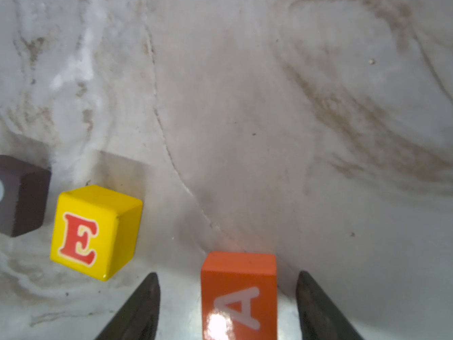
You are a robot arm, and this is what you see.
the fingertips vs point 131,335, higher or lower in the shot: higher
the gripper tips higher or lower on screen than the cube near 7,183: lower
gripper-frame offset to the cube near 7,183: 102 millimeters to the left, 30 millimeters up and 24 millimeters forward
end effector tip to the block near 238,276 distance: 11 millimeters
